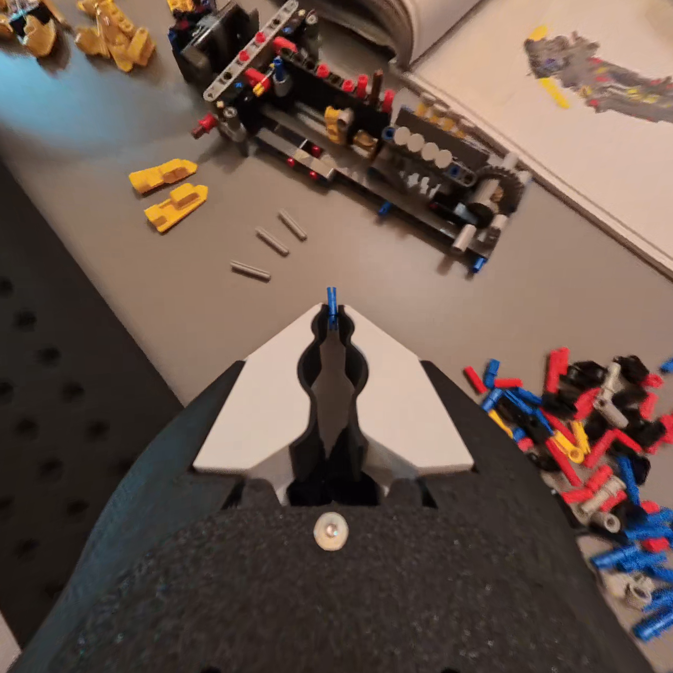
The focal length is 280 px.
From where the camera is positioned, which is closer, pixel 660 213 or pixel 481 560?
pixel 481 560

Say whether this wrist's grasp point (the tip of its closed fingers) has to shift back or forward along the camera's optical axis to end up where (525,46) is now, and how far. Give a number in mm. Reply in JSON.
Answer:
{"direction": "forward", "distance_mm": 48}

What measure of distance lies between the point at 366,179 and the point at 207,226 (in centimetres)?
10.0

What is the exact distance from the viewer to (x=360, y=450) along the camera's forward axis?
71 millimetres

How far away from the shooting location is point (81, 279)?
151 millimetres

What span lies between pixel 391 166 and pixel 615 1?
23.6 centimetres

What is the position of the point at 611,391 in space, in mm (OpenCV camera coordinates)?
(149, 29, 153)

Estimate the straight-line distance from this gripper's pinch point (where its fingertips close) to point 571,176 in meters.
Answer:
0.179

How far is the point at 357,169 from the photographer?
0.561ft

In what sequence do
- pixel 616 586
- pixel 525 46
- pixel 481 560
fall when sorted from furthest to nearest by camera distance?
pixel 525 46
pixel 616 586
pixel 481 560

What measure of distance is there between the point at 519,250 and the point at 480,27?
0.170m

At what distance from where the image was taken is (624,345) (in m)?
0.165

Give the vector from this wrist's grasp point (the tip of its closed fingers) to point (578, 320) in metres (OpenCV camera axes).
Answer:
(0.144, 0.006, 0.015)

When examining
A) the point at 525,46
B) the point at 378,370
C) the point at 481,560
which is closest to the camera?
the point at 481,560

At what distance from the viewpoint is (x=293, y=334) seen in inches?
4.28

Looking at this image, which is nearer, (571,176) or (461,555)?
(461,555)

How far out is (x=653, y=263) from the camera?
17.4 centimetres

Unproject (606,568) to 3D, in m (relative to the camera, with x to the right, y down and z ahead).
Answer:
(0.132, 0.113, 0.138)

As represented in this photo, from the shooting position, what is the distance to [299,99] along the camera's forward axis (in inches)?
6.93

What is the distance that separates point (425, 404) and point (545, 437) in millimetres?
112

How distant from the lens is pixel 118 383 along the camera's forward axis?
0.439 feet

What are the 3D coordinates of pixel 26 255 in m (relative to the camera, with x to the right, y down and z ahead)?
(-0.157, -0.041, 0.143)

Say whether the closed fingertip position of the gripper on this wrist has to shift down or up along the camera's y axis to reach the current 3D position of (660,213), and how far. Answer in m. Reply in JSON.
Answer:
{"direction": "up", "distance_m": 0.063}

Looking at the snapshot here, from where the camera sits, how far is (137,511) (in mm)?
56

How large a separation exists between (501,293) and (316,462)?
0.471 ft

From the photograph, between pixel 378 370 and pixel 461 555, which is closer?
pixel 461 555

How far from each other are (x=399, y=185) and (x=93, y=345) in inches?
7.26
